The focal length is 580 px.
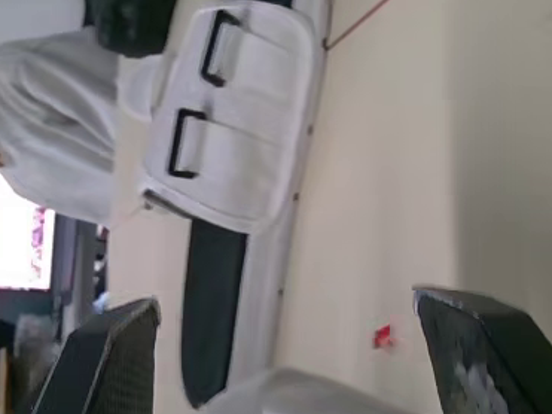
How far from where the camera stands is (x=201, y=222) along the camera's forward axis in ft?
1.050

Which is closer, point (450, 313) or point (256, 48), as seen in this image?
point (450, 313)

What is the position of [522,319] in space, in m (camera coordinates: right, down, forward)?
(0.032, 0.015, 0.075)

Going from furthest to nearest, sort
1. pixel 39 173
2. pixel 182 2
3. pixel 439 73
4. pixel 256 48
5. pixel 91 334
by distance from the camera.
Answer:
pixel 39 173, pixel 182 2, pixel 256 48, pixel 439 73, pixel 91 334

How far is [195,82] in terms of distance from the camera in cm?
26.4

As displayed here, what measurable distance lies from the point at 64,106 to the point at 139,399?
95.2cm

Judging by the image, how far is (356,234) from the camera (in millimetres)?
225

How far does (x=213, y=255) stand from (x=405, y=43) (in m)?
0.142

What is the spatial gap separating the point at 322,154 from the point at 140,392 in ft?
0.618

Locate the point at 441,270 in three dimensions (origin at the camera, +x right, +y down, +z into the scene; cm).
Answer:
(4.9, 1.9, 17.5)

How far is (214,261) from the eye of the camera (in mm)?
297

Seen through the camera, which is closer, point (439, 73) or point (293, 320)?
point (439, 73)

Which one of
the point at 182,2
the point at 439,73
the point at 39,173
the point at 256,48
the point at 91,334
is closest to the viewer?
the point at 91,334

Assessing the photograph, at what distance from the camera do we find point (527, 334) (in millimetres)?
72

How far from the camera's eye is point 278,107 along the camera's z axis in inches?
10.37

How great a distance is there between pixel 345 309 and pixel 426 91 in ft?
0.276

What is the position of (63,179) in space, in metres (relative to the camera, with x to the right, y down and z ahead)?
(-0.374, -0.047, 1.014)

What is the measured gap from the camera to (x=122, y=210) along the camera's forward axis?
26.20 inches

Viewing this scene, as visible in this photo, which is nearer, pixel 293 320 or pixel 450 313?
pixel 450 313

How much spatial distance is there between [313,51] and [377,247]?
0.327 feet

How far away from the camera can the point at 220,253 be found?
29.0 centimetres

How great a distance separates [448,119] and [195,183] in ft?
0.399

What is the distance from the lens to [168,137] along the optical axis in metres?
0.268
